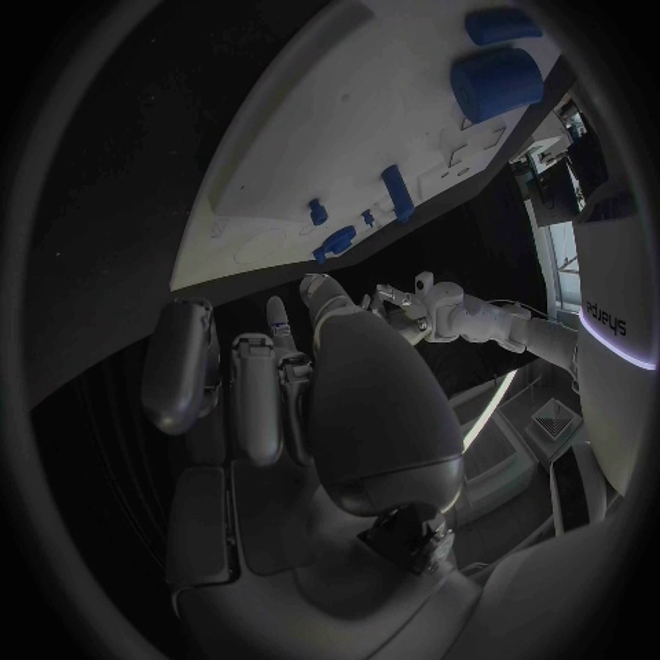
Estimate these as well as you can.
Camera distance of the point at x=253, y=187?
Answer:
Its depth is about 8.8 centimetres.
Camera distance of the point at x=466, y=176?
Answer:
Its depth is about 24.3 centimetres.
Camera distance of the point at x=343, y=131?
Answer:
Its depth is about 8.0 centimetres.
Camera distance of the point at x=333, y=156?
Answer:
Its depth is about 9.7 centimetres.
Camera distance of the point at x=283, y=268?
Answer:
Its depth is about 33.1 centimetres.
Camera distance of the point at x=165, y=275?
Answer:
Its depth is about 12.8 centimetres.
